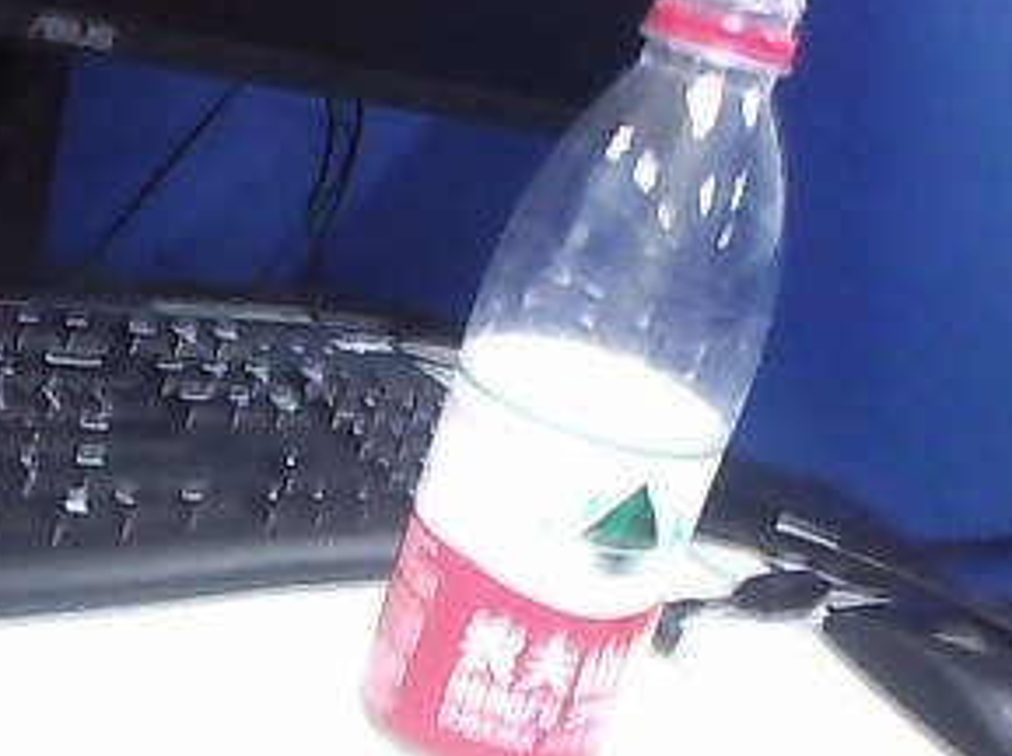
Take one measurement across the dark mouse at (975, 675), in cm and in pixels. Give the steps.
True span ≈ 4.4 cm
Endpoints: (942, 743), (996, 633)
Span in pixels = √((996 - 942)² + (743 - 633)²) = 123 px
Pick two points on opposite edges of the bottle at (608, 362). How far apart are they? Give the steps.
True span ≈ 6.0 cm
Endpoints: (475, 313), (737, 411)
Span in pixels = √((737 - 475)² + (411 - 313)²) = 280 px
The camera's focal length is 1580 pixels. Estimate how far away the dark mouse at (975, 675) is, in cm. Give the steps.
Depth = focal length × true span / span in pixels = 1580 × 4.4 / 123 = 56.5 cm
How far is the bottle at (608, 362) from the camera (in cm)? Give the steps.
Depth = focal length × true span / span in pixels = 1580 × 6.0 / 280 = 33.9 cm
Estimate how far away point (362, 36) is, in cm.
57.1
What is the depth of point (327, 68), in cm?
56.9
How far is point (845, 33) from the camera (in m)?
0.864
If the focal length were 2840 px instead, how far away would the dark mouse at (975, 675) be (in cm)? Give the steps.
Depth = focal length × true span / span in pixels = 2840 × 4.4 / 123 = 101.6 cm
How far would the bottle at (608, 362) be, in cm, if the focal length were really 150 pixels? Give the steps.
Depth = focal length × true span / span in pixels = 150 × 6.0 / 280 = 3.2 cm
